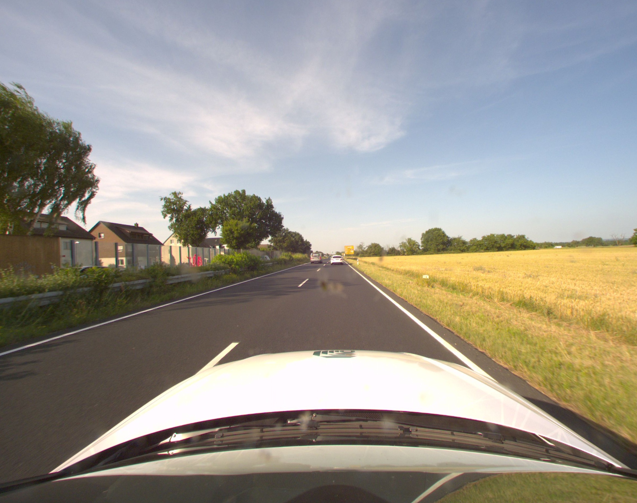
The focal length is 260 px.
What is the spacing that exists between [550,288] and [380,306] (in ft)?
29.7

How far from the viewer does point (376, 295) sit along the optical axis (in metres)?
9.45

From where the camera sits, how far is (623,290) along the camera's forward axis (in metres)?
9.84

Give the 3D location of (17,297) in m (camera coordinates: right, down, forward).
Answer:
(-6.55, 1.00, 5.90)

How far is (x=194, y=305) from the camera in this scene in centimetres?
830

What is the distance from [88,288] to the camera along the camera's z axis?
7.52 metres

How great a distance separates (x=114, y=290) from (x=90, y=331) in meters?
2.98

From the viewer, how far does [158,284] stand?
32.7 feet

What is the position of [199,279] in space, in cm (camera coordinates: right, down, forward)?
(-608, 140, 1344)

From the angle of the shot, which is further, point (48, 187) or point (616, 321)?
point (48, 187)

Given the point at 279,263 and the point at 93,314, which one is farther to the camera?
the point at 279,263

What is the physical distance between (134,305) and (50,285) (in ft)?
6.54

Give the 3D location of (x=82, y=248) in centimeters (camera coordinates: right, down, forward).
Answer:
(-3834, -43, 4375)

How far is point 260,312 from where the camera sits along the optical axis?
22.5 feet

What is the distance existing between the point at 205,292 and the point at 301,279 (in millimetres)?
6181

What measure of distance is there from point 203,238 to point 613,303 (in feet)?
169

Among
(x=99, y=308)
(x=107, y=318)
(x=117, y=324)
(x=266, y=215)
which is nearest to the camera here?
(x=117, y=324)

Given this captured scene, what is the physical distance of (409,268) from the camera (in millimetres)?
27662

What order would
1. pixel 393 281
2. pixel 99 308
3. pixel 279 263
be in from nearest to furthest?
pixel 99 308 < pixel 393 281 < pixel 279 263

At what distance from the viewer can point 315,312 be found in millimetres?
6802

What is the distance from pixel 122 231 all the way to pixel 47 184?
1521 inches

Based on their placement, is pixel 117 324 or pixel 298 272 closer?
pixel 117 324

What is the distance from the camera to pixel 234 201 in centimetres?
6826
